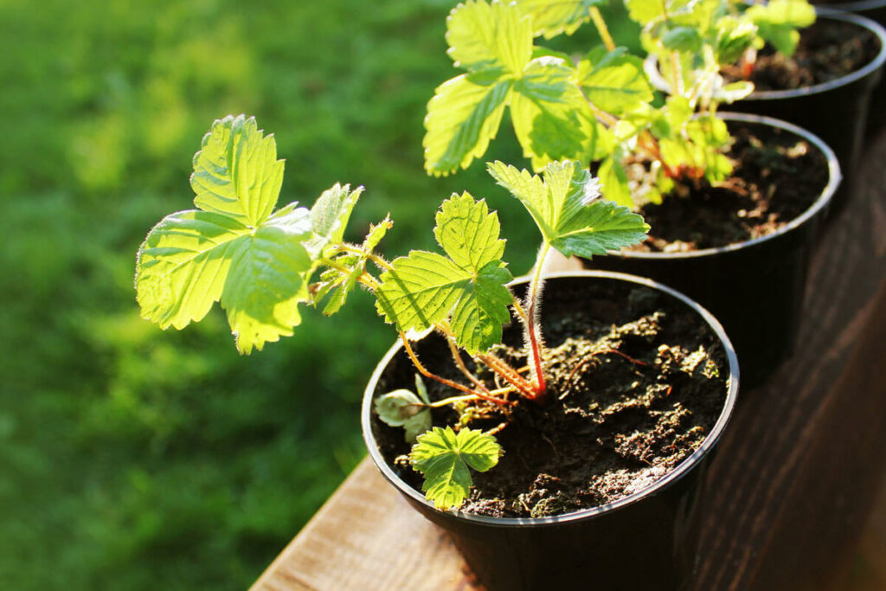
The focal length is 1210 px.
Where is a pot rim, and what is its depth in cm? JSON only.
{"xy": [584, 512], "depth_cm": 32.9}
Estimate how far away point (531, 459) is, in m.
0.375
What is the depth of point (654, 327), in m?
0.405
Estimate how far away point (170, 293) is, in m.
0.339
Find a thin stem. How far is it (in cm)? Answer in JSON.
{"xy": [533, 322], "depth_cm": 37.7}
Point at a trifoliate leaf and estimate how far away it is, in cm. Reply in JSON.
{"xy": [229, 243], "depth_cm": 33.6}
